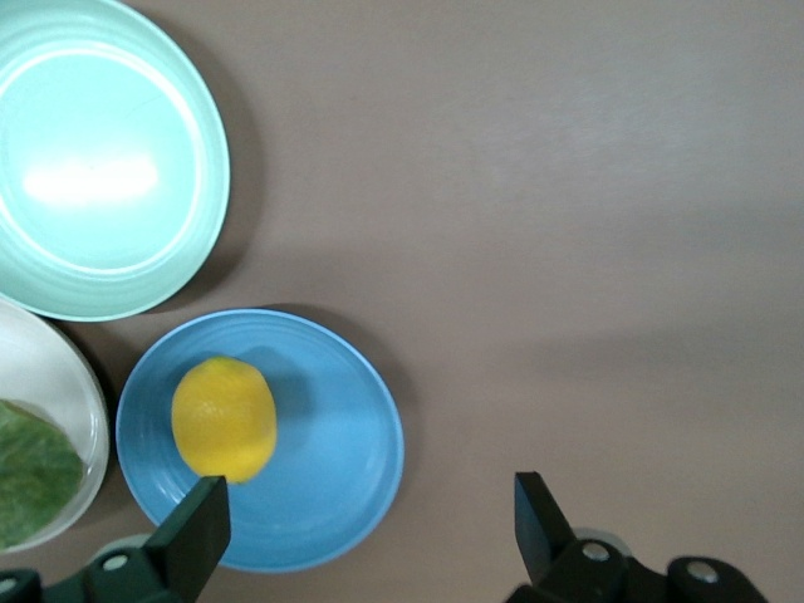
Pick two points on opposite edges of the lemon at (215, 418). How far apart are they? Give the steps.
Real span ≈ 6.0 cm
Edge pixels: (172, 418), (275, 418)
Apparent span = 275 - 172 = 103 px
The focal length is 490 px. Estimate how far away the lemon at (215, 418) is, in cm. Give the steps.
Depth = focal length * real span / apparent span = 490 * 6.0 / 103 = 28.5 cm
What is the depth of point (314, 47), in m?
0.298
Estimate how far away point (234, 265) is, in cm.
32.6
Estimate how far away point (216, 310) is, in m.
0.332
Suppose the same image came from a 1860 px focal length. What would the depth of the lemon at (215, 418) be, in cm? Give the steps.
Depth = focal length * real span / apparent span = 1860 * 6.0 / 103 = 108.3 cm
